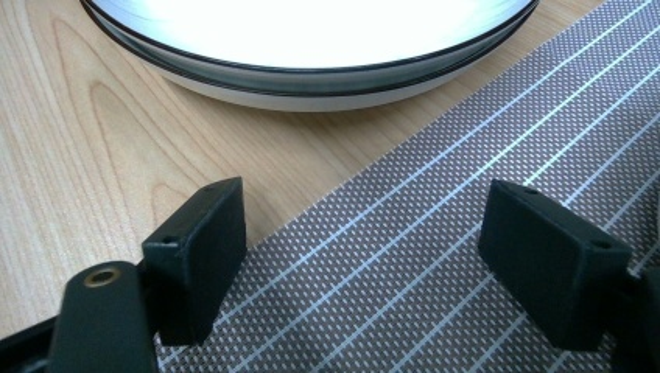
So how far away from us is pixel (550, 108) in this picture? 5.1 inches
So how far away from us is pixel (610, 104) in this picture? 5.2 inches
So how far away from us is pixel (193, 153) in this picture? 4.7 inches
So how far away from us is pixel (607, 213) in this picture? 4.3 inches
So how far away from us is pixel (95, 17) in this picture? 4.1 inches
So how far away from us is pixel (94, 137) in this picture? 4.8 inches
